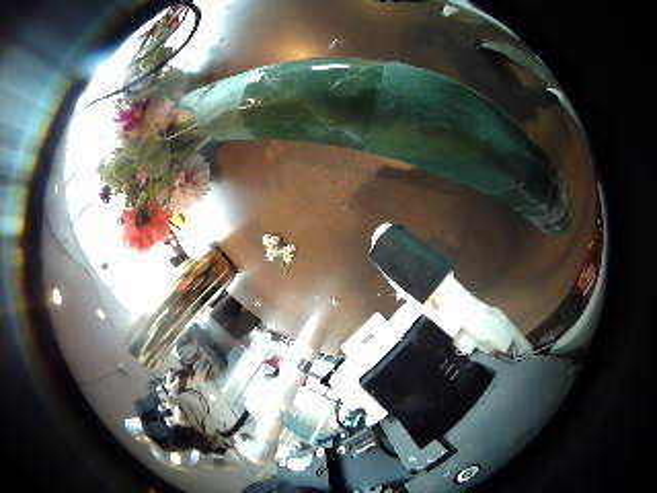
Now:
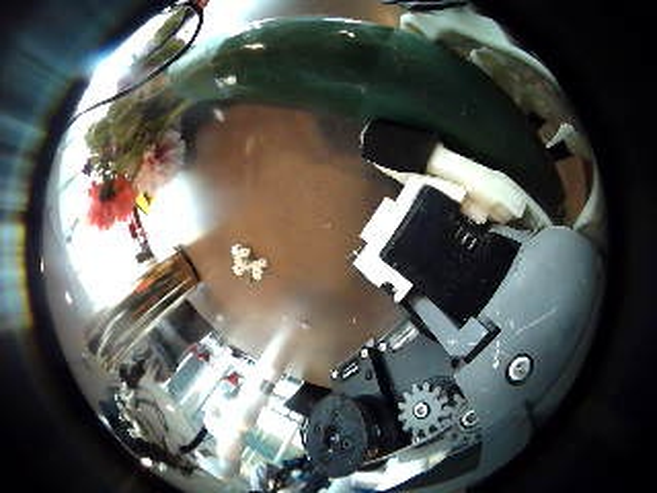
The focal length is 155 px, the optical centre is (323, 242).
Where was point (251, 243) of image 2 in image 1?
[279, 231]
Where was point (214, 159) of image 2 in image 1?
[235, 163]
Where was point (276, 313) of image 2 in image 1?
[308, 294]
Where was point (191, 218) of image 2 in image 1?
[222, 218]
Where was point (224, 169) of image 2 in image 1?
[246, 171]
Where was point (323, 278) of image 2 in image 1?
[347, 256]
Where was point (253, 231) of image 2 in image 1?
[280, 221]
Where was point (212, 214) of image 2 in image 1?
[241, 212]
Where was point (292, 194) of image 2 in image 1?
[311, 184]
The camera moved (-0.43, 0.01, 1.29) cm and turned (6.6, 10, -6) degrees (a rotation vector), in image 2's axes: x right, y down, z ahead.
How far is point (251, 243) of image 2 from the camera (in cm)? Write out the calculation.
Same point in image 1: (279, 231)
Lens distortion: small
Corrected for the turn = (279, 231) rotated by (-6.6, -10, 6) degrees = (249, 242)
Disparity in x = 249 - 251 = -2 px, too small to triangulate
Depth by eye ~ 13.0 cm
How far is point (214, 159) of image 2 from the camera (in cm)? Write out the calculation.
Same point in image 1: (235, 163)
Lens distortion: too large to triangulate
Depth by eye ~ 10.3 cm
